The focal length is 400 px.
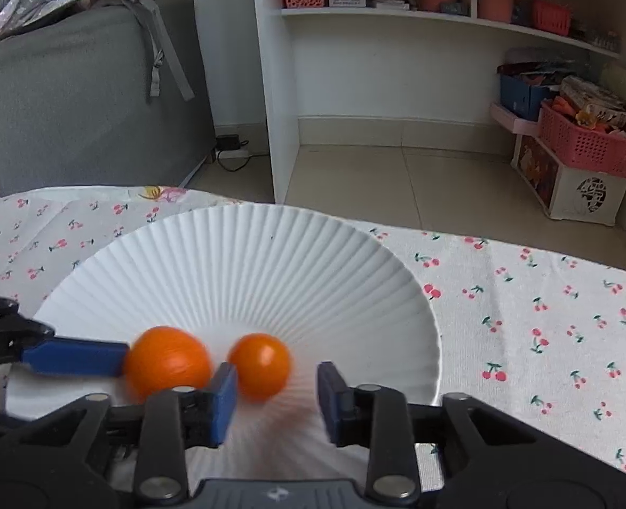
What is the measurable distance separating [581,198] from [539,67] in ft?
1.23

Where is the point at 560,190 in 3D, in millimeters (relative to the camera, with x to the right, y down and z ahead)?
(621, -168, 848)

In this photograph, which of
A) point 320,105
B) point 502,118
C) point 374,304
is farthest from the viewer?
point 320,105

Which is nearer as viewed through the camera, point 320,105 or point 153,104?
point 153,104

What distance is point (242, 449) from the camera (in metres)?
0.15

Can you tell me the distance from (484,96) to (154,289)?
1.19 metres

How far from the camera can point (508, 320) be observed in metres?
0.22

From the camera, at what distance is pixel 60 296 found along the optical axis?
0.20 metres

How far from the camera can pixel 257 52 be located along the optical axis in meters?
1.04

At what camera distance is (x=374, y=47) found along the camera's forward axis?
104.5 cm

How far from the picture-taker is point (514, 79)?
939 millimetres

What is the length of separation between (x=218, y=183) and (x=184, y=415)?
3.297 ft

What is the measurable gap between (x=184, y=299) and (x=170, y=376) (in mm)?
75

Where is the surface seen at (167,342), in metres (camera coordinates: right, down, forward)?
(-0.065, 0.039, 0.166)

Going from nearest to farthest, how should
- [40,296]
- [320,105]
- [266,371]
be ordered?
1. [266,371]
2. [40,296]
3. [320,105]

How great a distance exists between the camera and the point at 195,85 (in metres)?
0.95

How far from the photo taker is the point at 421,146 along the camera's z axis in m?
1.21

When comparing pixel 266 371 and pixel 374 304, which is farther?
pixel 374 304

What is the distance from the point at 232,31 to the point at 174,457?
3.847 ft

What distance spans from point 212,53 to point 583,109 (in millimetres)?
997

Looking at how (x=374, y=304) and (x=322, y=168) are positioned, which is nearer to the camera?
(x=374, y=304)

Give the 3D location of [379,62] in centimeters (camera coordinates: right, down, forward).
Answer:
(20.6, -57.0, 107.2)

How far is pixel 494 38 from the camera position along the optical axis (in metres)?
0.97
